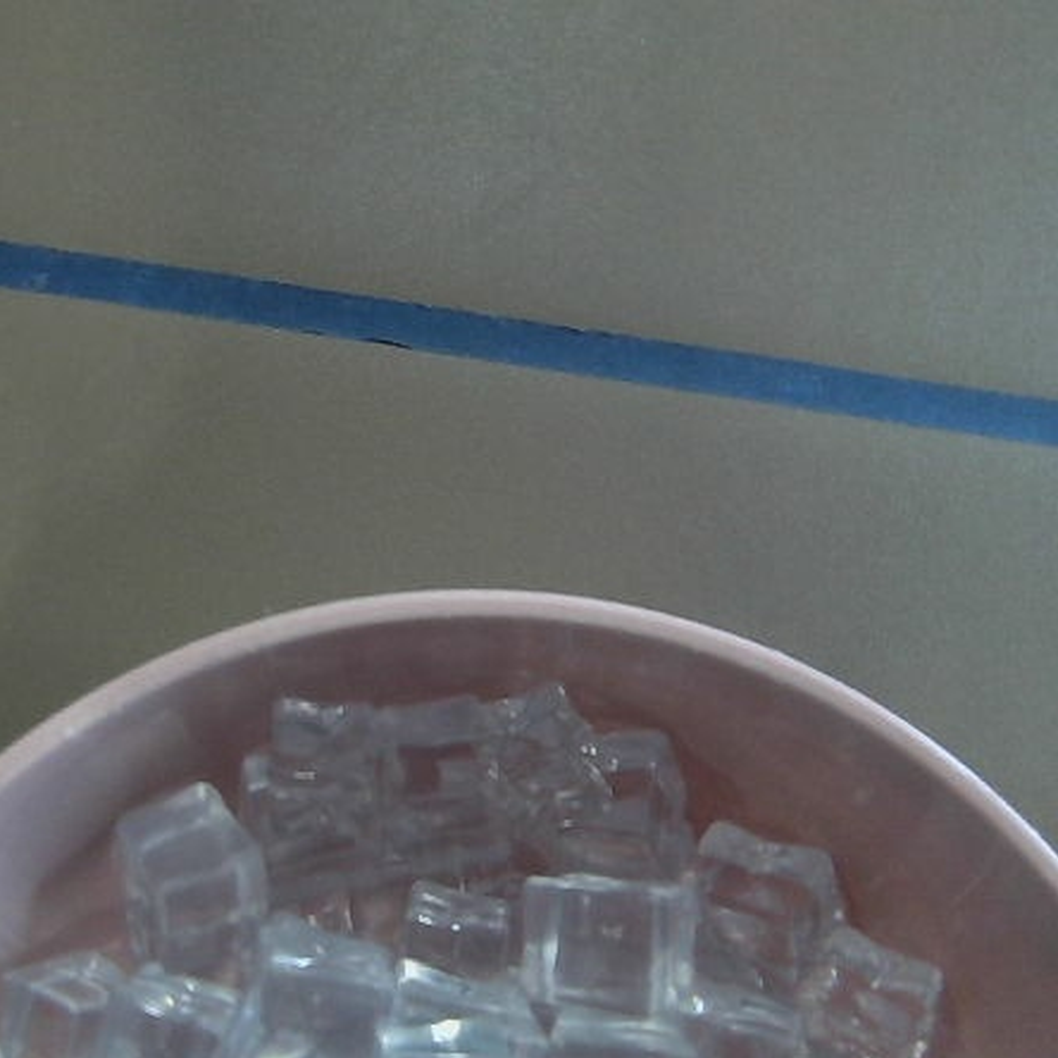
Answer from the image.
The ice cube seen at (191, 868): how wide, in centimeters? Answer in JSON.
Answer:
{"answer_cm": 2.6}
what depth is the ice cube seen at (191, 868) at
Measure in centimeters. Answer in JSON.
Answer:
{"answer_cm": 19.7}
